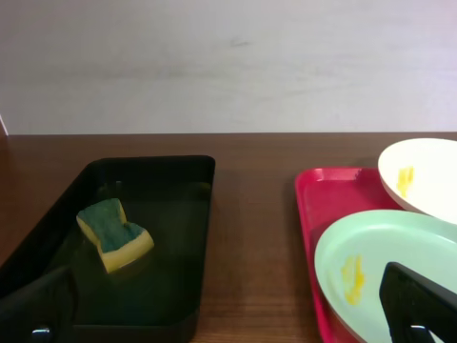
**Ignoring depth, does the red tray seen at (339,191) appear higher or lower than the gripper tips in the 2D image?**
Higher

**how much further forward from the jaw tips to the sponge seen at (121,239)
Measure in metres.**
0.191 metres

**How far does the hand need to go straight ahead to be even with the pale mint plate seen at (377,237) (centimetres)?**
20.6 centimetres

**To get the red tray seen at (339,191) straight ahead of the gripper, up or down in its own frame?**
Down

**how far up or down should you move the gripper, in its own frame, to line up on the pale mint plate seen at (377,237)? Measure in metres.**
Down 0.145 metres

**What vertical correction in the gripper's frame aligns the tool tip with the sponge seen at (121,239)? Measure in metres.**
Down 0.136 metres

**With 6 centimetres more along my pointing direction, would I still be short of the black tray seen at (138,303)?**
Yes

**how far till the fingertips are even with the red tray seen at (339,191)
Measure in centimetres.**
29.7 centimetres

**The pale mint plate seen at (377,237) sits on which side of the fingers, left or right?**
Right

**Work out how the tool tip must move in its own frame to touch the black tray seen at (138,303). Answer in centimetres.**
Left 8.5 centimetres, then down 16.3 centimetres, then forward 13.2 centimetres

